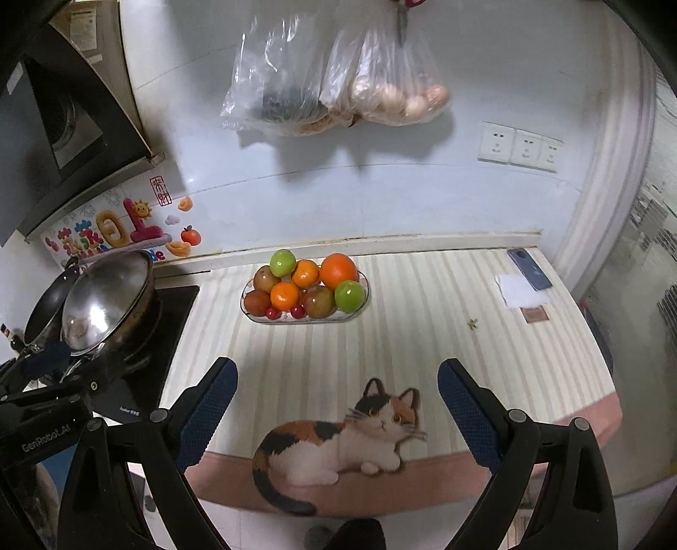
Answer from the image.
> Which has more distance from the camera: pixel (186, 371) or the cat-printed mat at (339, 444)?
Pixel (186, 371), I'd say.
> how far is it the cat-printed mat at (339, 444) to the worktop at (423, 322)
Somewhere around 28.4 cm.
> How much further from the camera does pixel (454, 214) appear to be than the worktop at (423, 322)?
Around 8.0 cm deeper.
